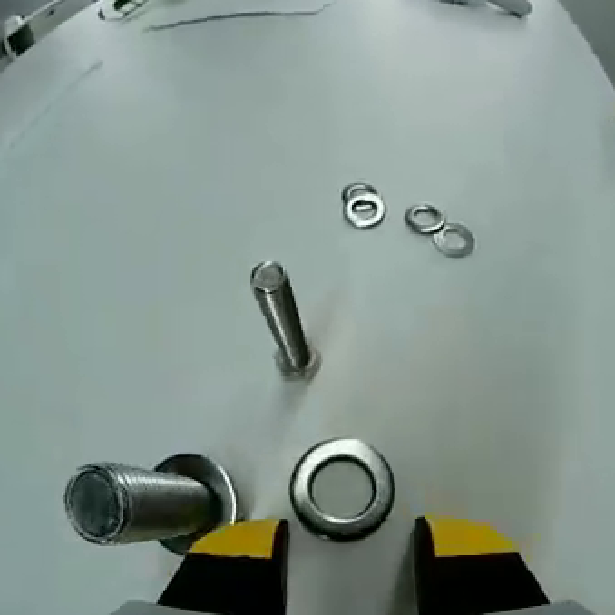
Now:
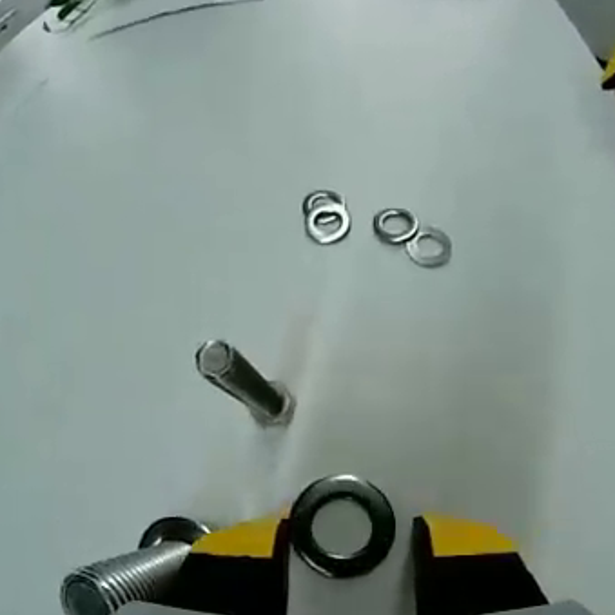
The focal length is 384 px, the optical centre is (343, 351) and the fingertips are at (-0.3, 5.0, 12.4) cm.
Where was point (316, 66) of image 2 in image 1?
[360, 78]
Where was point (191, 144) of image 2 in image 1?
[239, 133]
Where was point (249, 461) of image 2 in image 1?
[268, 413]
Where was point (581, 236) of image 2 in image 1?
[592, 247]
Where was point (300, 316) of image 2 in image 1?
[332, 290]
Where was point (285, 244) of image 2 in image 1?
[322, 225]
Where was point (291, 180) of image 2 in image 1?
[330, 174]
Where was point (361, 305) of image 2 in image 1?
[389, 284]
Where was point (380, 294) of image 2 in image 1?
[406, 278]
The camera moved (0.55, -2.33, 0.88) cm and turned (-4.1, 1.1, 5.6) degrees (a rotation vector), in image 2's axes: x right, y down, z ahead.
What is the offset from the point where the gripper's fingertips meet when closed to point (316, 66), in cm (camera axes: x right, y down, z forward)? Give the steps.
Same point in image 1: (360, 78)
Lens distortion: significant, but it mostly cancels in the depth
With the camera's turn undone = (360, 78) rotated by (4.1, -1.1, -5.6) degrees = (324, 34)
Disparity in y = 34 - 66 = -32 px
Pixels from centre = 34 - 351 = -317 px
Depth = (focal length * move down - pixels from centre * move ahead) / disparity = (384 * (-2.33) - (-317) * 0.88) / (-32) = (-894.72 - (-278.96)) / (-32) = -615.76 / (-32) = 19.2 cm
Right of the camera ≈ -1.7 cm
Down from the camera ≈ -17.9 cm
From the fingertips = (right, down, depth) - fingertips = (-1.7, -17.9, 19.2) - (-0.3, 5.0, 12.4) = (-1.4, -22.9, 6.8) cm
Between the fingers? no
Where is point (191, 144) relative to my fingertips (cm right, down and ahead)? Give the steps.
Same point in image 1: (239, 133)
Lens distortion: significant, but it mostly cancels in the depth
With the camera's turn undone = (239, 133) rotated by (4.1, -1.1, -5.6) degrees = (203, 106)
Disparity in y = 106 - 144 = -38 px
Pixels from centre = 106 - 351 = -245 px
Depth = (focal length * move down - pixels from centre * move ahead) / disparity = (384 * (-2.33) - (-245) * 0.88) / (-38) = (-894.72 - (-215.6)) / (-38) = -679.12 / (-38) = 17.9 cm
Right of the camera ≈ -8.5 cm
Down from the camera ≈ -11.5 cm
From the fingertips = (right, down, depth) - fingertips = (-8.5, -11.5, 17.9) - (-0.3, 5.0, 12.4) = (-8.2, -16.5, 5.5) cm
Between the fingers? no
